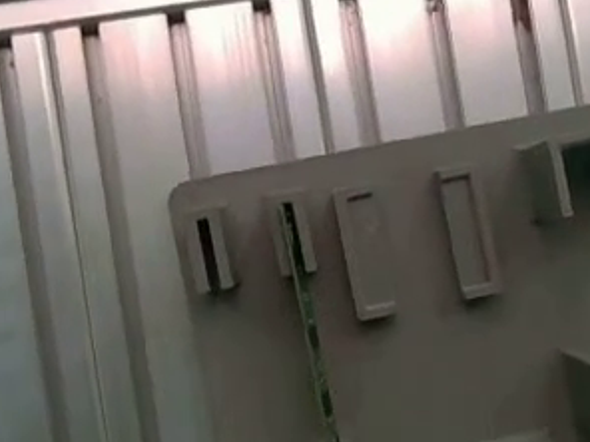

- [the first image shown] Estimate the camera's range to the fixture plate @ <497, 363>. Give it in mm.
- 352 millimetres.
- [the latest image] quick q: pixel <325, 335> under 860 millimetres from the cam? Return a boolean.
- True
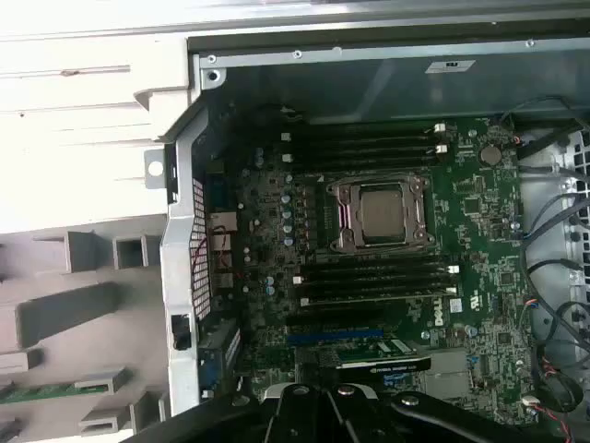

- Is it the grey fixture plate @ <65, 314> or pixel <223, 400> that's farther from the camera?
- The grey fixture plate @ <65, 314>.
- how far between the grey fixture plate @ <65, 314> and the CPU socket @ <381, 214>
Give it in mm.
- 283 millimetres.
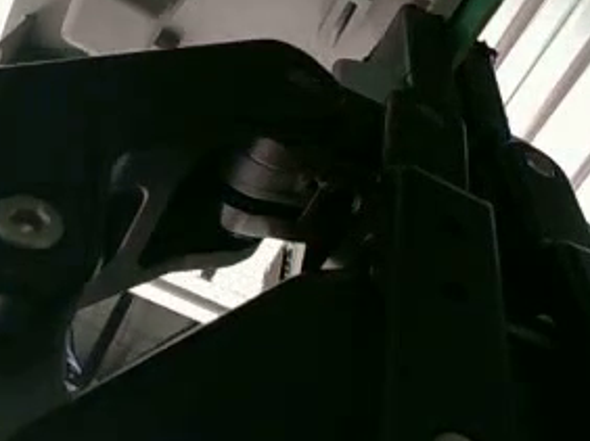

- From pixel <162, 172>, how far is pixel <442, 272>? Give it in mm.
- 35 millimetres.
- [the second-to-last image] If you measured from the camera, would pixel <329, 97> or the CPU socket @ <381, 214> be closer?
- Pixel <329, 97>.
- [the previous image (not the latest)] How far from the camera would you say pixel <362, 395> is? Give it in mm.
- 113 millimetres.
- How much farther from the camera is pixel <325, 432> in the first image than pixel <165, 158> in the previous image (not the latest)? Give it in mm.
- 114 millimetres.
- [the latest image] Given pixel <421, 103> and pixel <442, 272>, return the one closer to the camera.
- Pixel <442, 272>.
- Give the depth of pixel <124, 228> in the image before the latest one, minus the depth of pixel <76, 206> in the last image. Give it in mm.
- 284 millimetres.
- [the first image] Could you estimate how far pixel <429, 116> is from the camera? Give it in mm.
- 362 millimetres.
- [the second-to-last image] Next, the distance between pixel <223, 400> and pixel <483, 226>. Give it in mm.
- 335 millimetres.
